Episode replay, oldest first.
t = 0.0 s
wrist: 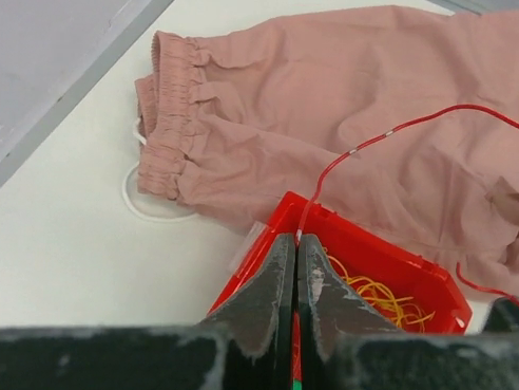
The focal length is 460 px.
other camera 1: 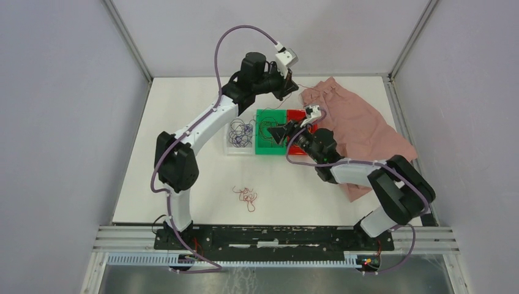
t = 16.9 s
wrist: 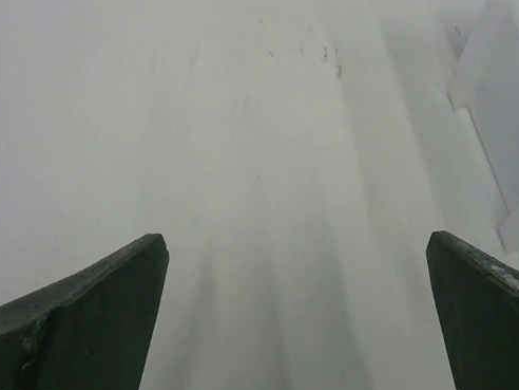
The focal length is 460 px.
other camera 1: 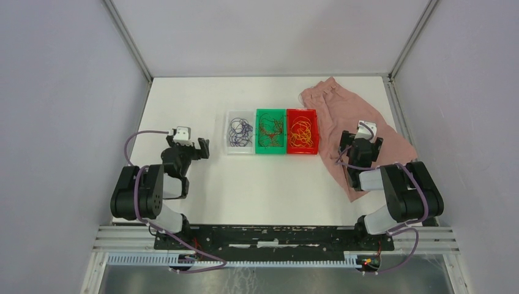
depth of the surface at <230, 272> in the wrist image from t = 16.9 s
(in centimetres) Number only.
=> 21.4
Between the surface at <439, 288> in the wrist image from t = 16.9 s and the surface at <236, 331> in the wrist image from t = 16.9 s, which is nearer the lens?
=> surface at <439, 288> in the wrist image from t = 16.9 s
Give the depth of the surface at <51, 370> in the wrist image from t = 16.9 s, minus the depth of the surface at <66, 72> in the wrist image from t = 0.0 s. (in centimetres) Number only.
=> -42.0
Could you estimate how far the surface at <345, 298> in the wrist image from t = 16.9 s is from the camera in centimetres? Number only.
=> 20.4
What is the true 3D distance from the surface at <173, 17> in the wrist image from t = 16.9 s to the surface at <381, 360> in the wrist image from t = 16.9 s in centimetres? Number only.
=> 24.2
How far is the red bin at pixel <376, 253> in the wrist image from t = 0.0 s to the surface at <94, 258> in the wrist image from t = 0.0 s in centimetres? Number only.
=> 25.4
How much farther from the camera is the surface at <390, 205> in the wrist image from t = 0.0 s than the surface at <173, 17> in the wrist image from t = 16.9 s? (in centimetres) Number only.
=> 9.3
